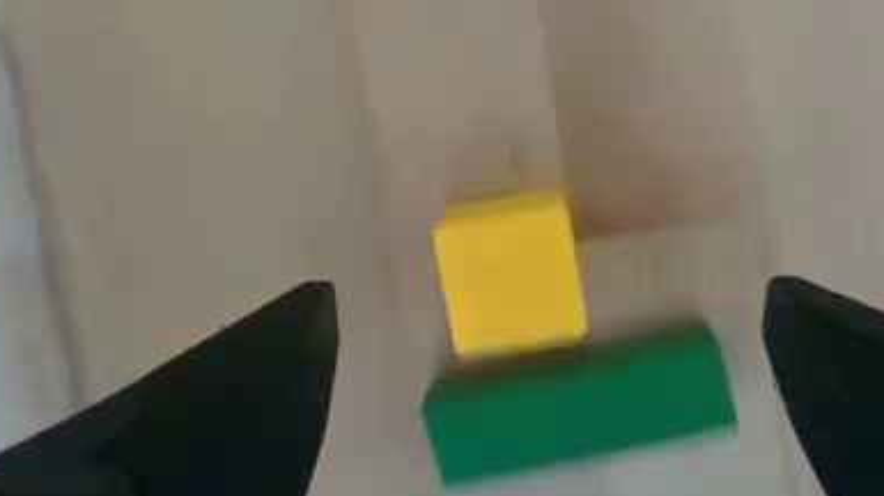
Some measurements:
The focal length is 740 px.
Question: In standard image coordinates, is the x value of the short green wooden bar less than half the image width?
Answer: No.

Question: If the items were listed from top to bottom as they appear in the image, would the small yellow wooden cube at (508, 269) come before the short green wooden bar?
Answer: Yes.

